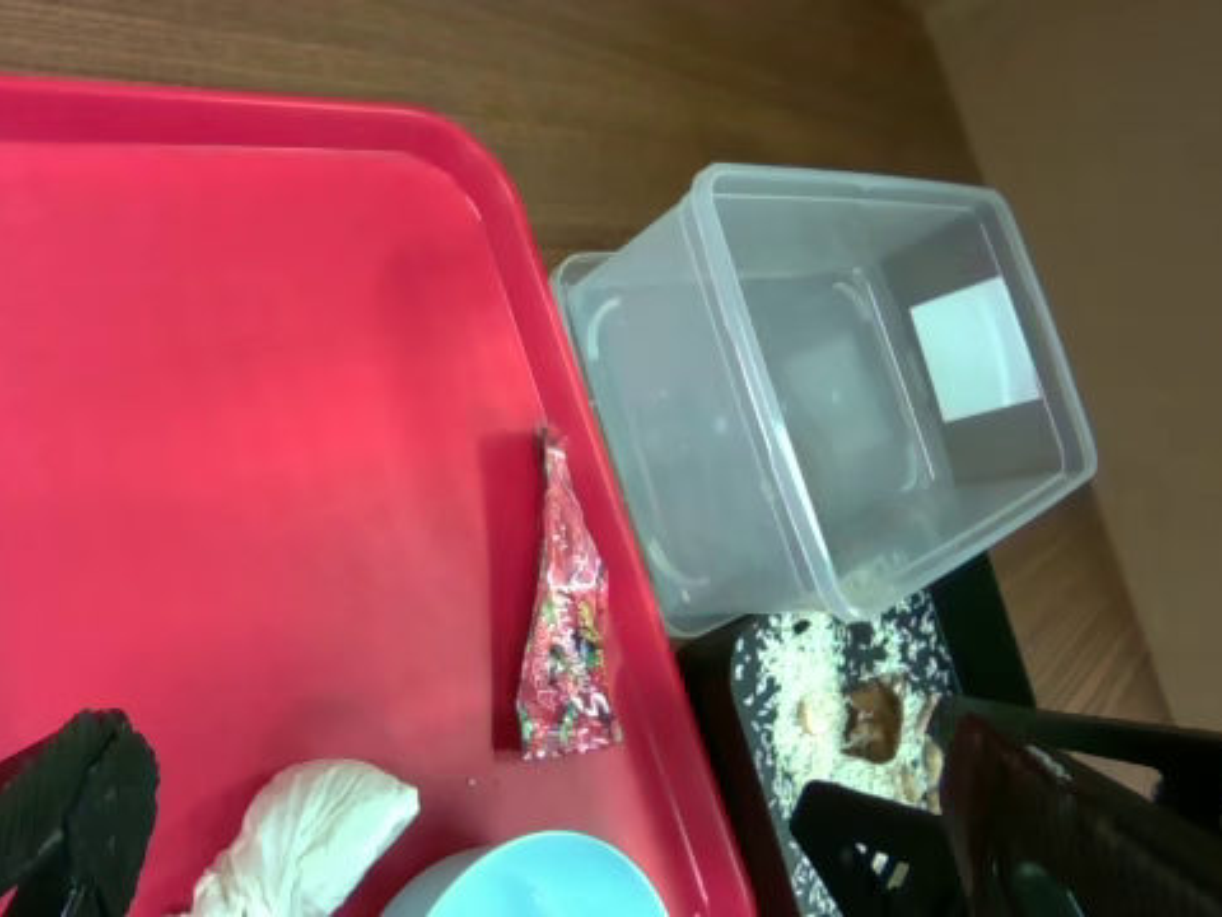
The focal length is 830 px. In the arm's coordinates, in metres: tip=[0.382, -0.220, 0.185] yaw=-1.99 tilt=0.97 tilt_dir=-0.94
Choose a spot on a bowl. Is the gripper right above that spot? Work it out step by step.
Bowl: at (551, 874)
Going straight down, the gripper lands at: (154, 748)
Offset right in the picture ≈ 0.136 m
Offset up in the picture ≈ -0.040 m
Picture right, in the arm's axes = (cos(yaw), sin(yaw)) = (cos(-1.99), sin(-1.99)) = (-0.407, -0.913)
Picture up, in the arm's axes = (-sin(yaw), cos(yaw)) = (0.913, -0.407)
Move = offset right * picture right + offset up * picture up = 0.136 * (-0.407, -0.913) + (-0.040) * (0.913, -0.407) = (-0.092, -0.108) m
Goal = tip + move = (0.382, -0.220) + (-0.092, -0.108) = (0.290, -0.328) m
Distance to move = sqrt((-0.092)^2 + (-0.108)^2) = 0.142 m
Lined up (within 0.02 m)? 0.142 >= 0.02, so no
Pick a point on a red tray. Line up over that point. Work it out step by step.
Red tray: at (154, 368)
Going straight down, the gripper lands at: (154, 748)
Offset right in the picture ≈ -0.019 m
Offset up in the picture ≈ 0.116 m
Picture right, in the arm's axes = (cos(yaw), sin(yaw)) = (cos(-1.99), sin(-1.99)) = (-0.407, -0.913)
Picture up, in the arm's axes = (-sin(yaw), cos(yaw)) = (0.913, -0.407)
Move = offset right * picture right + offset up * picture up = -0.019 * (-0.407, -0.913) + 0.116 * (0.913, -0.407) = (0.114, -0.030) m
Goal = tip + move = (0.382, -0.220) + (0.114, -0.030) = (0.496, -0.250) m
Distance to move = sqrt(0.114^2 + (-0.030)^2) = 0.118 m
Lined up before moving (within 0.02 m)? 0.118 >= 0.02, so no
